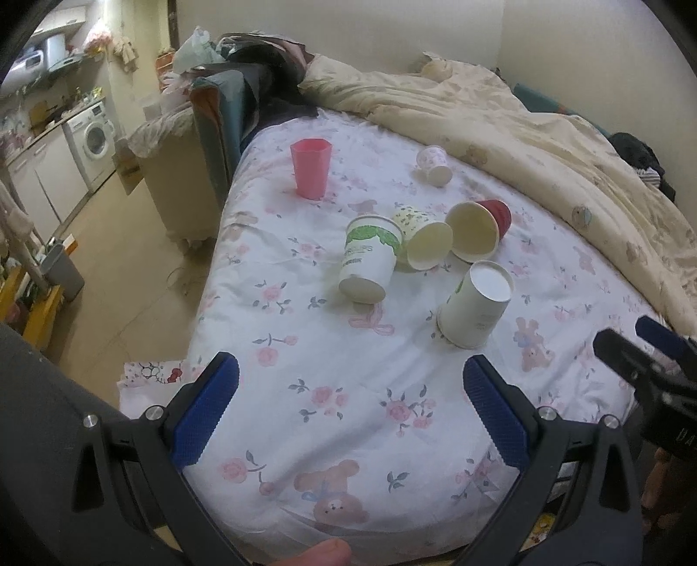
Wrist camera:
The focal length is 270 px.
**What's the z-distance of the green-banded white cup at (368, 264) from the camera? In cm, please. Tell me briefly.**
The distance from the camera to the green-banded white cup at (368, 264) is 27 cm.

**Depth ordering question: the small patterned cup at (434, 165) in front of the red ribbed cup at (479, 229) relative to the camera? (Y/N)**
N

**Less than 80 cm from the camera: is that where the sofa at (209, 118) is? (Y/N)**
Y

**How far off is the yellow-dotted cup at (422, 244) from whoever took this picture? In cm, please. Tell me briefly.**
From the viewpoint of this photo, the yellow-dotted cup at (422, 244) is 32 cm away.

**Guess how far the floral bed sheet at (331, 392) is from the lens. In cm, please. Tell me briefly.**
From the lens, the floral bed sheet at (331, 392) is about 23 cm away.

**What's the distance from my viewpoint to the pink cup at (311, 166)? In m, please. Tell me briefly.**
Measured from the camera, the pink cup at (311, 166) is 0.40 m away.

